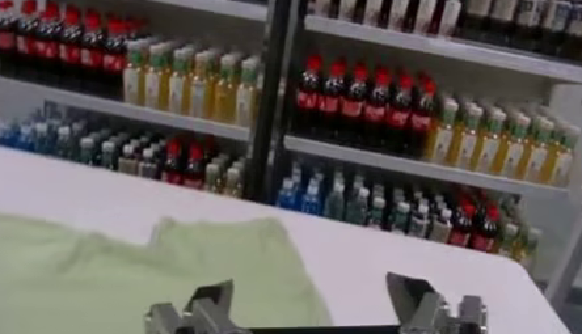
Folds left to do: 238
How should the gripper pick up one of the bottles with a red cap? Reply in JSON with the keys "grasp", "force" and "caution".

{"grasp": "around the middle of the body, keeping it upright", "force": "firm but gentle", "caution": "avoid knocking over the neighbouring bottles"}

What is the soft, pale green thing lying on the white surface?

A piece of clothing, likely a shirt

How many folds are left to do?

238 folds

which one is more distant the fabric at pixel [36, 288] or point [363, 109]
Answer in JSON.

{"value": "point [363, 109]"}

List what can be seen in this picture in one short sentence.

There is a pale green cloth on a white table, shelves full of bottled drinks behind it, and gripper jaws at the bottom edge.

